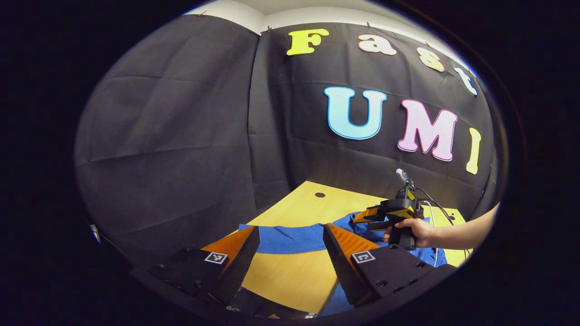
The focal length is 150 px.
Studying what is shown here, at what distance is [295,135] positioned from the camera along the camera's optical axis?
35.09 inches

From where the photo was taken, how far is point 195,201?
0.645 m

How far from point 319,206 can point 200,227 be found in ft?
2.297

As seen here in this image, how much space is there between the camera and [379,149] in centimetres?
66.3

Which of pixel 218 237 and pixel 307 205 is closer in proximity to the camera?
pixel 307 205

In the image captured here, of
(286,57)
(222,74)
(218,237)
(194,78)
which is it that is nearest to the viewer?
(194,78)

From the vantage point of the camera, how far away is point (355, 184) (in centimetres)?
80.7

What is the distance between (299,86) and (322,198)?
0.740 meters

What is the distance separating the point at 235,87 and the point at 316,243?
94.0 cm

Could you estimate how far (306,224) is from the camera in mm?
504

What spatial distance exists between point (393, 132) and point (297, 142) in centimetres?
58.3

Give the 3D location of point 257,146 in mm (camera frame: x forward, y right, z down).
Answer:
(926, -212, -142)

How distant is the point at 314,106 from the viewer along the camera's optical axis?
0.755m

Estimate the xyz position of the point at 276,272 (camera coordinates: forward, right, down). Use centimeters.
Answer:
(27.0, -3.4, 30.3)

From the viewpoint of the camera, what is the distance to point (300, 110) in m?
0.805

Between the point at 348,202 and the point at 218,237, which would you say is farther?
the point at 218,237

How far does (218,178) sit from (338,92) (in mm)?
865

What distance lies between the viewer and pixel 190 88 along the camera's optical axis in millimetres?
474

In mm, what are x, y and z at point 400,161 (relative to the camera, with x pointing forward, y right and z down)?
(615, 592, -28)

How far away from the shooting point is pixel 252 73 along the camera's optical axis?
0.739m

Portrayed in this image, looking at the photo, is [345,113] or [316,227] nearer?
[316,227]

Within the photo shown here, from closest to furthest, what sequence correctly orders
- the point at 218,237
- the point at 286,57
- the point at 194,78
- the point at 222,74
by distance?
the point at 194,78 < the point at 222,74 < the point at 286,57 < the point at 218,237

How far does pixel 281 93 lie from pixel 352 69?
1.562ft
